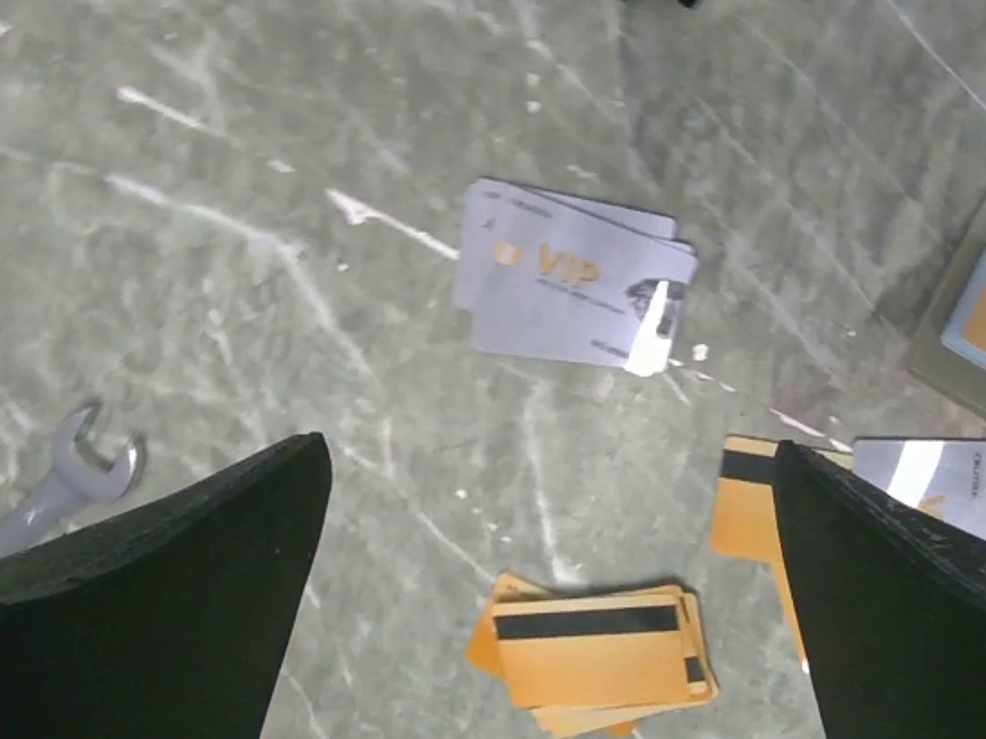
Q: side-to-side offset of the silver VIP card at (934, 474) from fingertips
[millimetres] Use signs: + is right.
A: 149
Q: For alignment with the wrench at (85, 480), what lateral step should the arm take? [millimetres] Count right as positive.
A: -246
